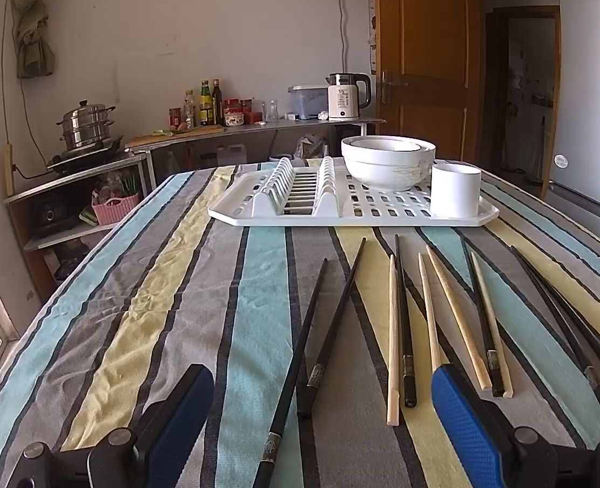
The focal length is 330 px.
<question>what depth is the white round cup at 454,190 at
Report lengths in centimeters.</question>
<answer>approx. 38.5 centimeters</answer>
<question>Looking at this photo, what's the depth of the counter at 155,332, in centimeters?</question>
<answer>approx. 24.0 centimeters</answer>
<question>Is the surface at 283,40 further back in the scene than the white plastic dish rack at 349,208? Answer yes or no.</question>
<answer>yes</answer>
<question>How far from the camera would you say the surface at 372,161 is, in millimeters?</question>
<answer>approx. 475 millimeters</answer>
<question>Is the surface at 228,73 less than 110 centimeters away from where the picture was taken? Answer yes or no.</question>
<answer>no</answer>
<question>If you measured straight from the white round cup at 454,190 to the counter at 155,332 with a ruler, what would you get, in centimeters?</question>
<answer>approx. 37.0 centimeters</answer>
